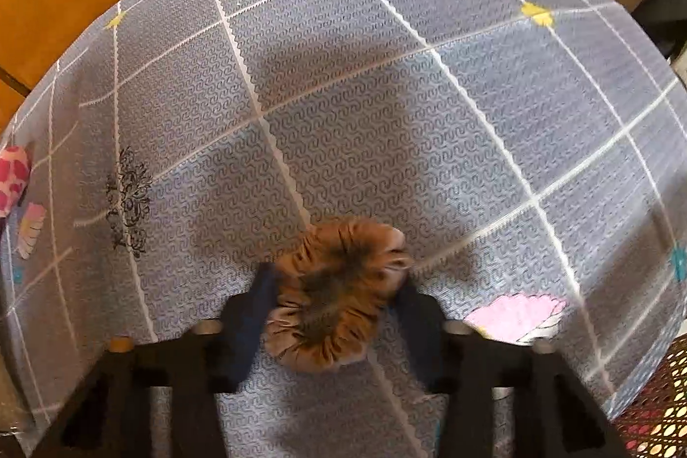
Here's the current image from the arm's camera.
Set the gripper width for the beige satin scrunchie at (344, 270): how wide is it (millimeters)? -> 46 millimeters
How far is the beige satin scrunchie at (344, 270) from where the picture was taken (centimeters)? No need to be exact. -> 12 centimeters
